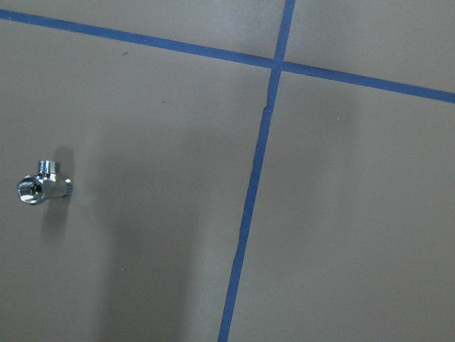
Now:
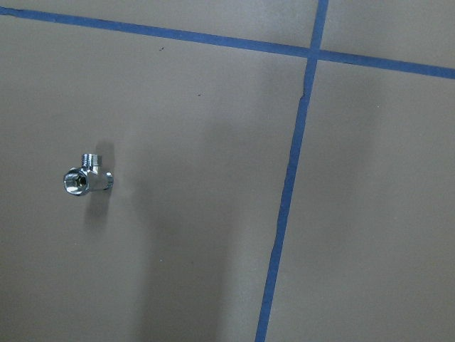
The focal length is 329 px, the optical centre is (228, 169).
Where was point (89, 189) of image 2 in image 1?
[46, 198]
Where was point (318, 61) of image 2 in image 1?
[282, 72]
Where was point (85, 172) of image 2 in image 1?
[41, 179]
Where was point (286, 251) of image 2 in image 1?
[248, 259]
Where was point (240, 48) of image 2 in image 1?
[205, 56]
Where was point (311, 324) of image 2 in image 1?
[271, 330]
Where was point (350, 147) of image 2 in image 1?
[311, 157]
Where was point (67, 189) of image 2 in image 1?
[21, 197]
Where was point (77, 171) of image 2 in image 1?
[32, 179]
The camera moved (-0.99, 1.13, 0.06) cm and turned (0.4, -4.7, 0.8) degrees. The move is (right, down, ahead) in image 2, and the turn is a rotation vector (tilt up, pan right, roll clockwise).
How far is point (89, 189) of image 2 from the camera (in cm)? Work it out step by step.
In image 1: (46, 198)
Lens distortion: small
Without the rotation = (46, 198) rotated by (-0.4, 4.7, -0.8) degrees = (80, 201)
Disparity in y = 201 - 189 = 12 px
Pixels from centre = 201 - 169 = 32 px
Depth = (focal length × move down - pixels from centre × move ahead) / disparity = (329 × 1.13 - 32 × 0.06) / 12 = (371.77 - 1.92) / 12 = 369.85 / 12 = 30.8 cm
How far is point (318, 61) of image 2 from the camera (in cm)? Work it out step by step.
In image 1: (282, 72)
Lens distortion: small
Without the rotation = (282, 72) rotated by (-0.4, 4.7, -0.8) degrees = (309, 72)
Disparity in y = 72 - 61 = 11 px
Pixels from centre = 72 - 169 = -97 px
Depth = (focal length × move down - pixels from centre × move ahead) / disparity = (329 × 1.13 - (-97) × 0.06) / 11 = (371.77 - (-5.82)) / 11 = 377.59 / 11 = 34.3 cm
